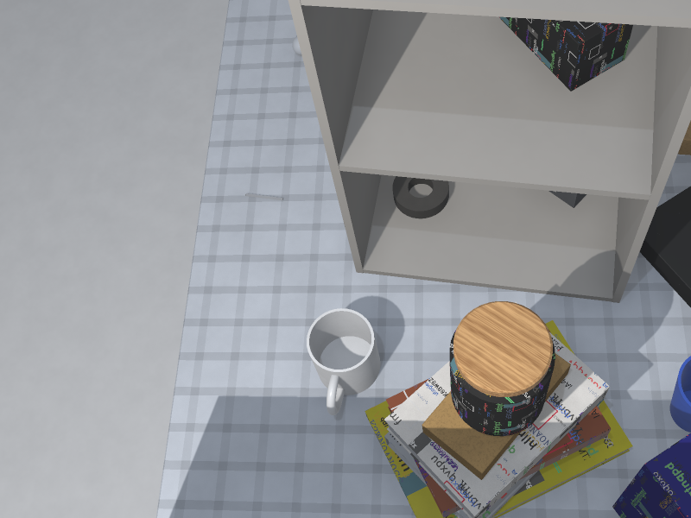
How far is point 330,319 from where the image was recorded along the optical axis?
993 millimetres

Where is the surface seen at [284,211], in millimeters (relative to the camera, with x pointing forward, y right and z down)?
(1139, -79, -62)

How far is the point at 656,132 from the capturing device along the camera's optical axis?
818 millimetres

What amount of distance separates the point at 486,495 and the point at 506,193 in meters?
0.413

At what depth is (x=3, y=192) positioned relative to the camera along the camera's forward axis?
6.840 ft

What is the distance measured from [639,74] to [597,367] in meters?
0.331

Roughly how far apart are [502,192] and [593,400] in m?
0.331

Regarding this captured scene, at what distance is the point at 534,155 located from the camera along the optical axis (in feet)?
2.777

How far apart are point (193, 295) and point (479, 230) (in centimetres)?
36.7

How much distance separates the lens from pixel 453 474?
33.28 inches

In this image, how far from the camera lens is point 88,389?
5.997 feet

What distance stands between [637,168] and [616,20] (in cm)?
23.7

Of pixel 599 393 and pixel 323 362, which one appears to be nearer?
pixel 599 393

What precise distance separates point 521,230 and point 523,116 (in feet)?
0.772

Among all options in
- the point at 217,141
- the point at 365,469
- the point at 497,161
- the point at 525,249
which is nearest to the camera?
the point at 497,161

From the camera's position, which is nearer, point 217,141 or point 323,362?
point 323,362

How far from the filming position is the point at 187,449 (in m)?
1.010

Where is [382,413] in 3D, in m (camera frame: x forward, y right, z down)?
(0.980, 0.041, 0.174)

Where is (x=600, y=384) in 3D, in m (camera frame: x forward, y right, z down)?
(0.867, 0.253, 0.125)

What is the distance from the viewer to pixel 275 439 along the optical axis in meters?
1.003

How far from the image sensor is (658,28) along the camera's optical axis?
0.889 meters

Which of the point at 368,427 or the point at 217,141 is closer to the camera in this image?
the point at 368,427

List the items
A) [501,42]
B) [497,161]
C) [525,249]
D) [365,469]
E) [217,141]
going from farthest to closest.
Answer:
1. [217,141]
2. [525,249]
3. [365,469]
4. [501,42]
5. [497,161]
